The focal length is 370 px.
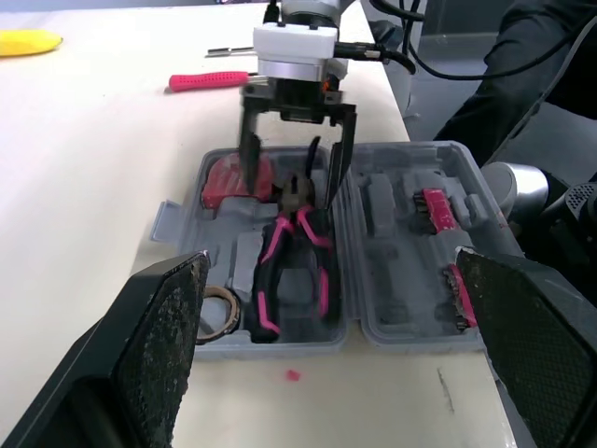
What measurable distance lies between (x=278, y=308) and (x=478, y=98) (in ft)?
2.686

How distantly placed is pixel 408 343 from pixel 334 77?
0.596ft

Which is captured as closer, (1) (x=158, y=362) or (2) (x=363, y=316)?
(1) (x=158, y=362)

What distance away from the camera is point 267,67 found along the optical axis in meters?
0.206

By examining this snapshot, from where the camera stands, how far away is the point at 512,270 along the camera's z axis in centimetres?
7.9

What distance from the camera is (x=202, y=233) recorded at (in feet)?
0.912

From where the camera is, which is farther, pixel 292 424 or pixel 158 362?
pixel 292 424

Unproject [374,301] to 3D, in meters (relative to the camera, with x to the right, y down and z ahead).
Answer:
(0.044, 0.046, 0.237)

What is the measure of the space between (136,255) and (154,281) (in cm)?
22.0

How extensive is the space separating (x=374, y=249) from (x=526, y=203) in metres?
0.254

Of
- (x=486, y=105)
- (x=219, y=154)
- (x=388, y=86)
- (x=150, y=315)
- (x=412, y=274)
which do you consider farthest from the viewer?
(x=486, y=105)

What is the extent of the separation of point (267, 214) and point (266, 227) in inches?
0.57

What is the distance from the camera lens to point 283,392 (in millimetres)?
207

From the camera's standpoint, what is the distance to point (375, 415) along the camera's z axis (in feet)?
0.659

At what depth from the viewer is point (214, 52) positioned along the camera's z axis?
51.0cm

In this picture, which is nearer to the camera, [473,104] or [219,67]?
[219,67]

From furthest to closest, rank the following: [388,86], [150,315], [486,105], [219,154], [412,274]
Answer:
[486,105]
[388,86]
[219,154]
[412,274]
[150,315]

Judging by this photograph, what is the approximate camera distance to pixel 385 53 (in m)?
0.222

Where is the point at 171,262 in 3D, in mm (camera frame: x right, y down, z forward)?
(-31, 8, 87)

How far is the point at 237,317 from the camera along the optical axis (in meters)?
0.227

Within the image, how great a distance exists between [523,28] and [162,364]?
108.5cm

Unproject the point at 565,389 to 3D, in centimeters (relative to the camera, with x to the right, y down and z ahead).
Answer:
(4.4, 2.7, 6.3)

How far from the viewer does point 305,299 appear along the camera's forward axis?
241mm
